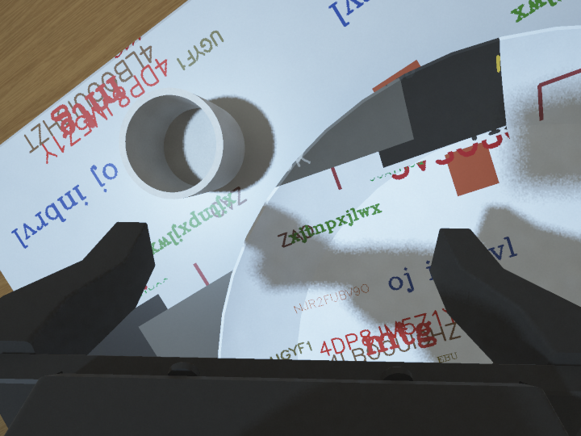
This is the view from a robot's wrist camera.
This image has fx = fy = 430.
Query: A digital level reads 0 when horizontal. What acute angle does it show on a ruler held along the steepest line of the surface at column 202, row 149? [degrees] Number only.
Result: 0
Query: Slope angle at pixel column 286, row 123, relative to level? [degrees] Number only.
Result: 0
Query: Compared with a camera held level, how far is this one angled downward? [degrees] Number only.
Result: 79
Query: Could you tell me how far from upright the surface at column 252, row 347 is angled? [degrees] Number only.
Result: 58
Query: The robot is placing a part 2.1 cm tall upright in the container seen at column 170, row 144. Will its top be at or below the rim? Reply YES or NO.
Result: YES
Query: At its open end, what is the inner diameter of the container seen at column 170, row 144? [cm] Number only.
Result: 3.4
